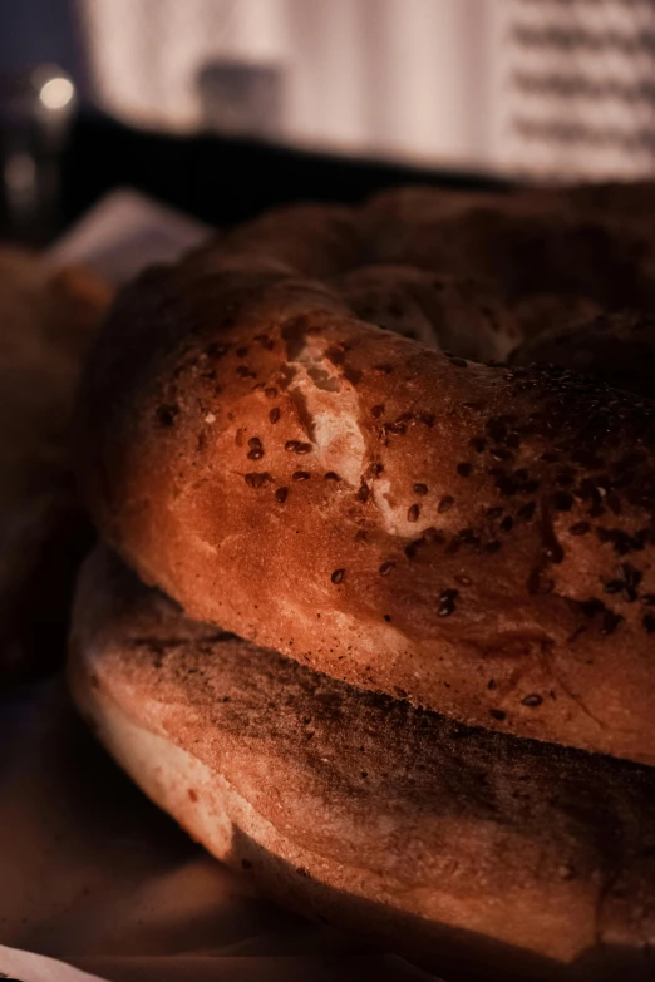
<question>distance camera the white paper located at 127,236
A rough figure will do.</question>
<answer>About 49 cm</answer>
